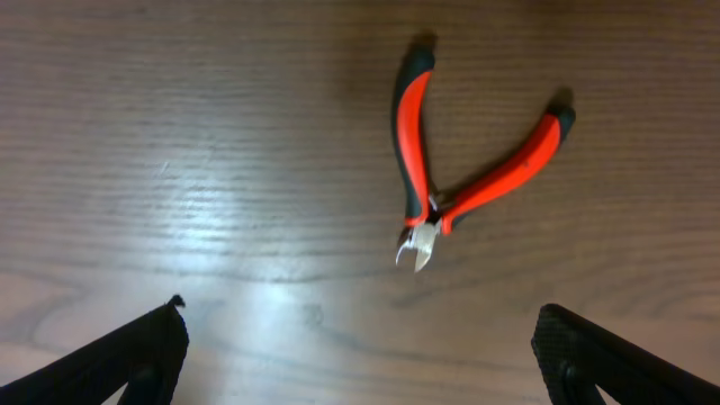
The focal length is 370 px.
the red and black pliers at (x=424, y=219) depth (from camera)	0.187 m
